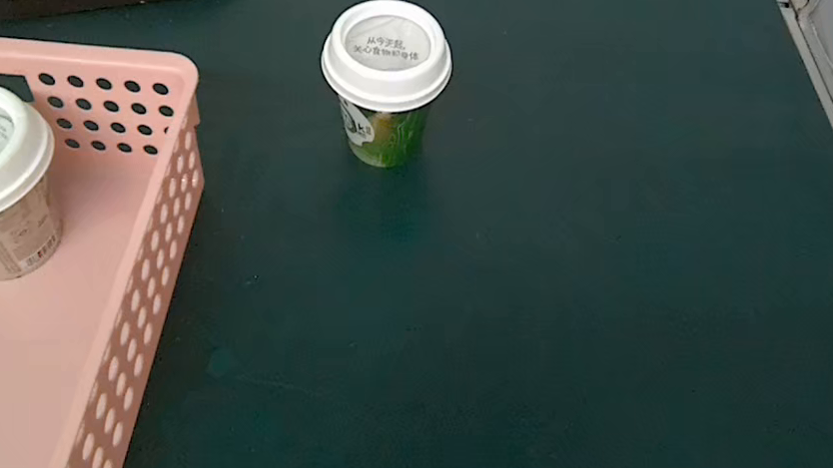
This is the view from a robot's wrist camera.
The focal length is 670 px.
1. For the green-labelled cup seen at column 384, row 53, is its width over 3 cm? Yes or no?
Yes.
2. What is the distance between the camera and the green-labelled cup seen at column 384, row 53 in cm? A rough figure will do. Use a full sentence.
The distance from the camera to the green-labelled cup seen at column 384, row 53 is 38 cm.
